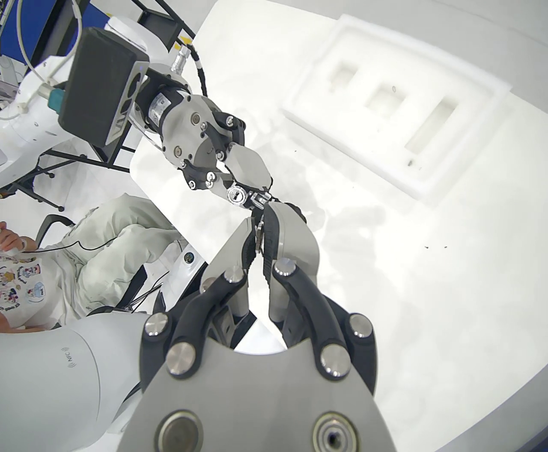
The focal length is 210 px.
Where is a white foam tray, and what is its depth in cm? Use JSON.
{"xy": [402, 105], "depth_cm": 31.7}
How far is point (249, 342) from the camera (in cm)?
72.1
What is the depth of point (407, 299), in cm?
33.4
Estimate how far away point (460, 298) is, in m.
0.30
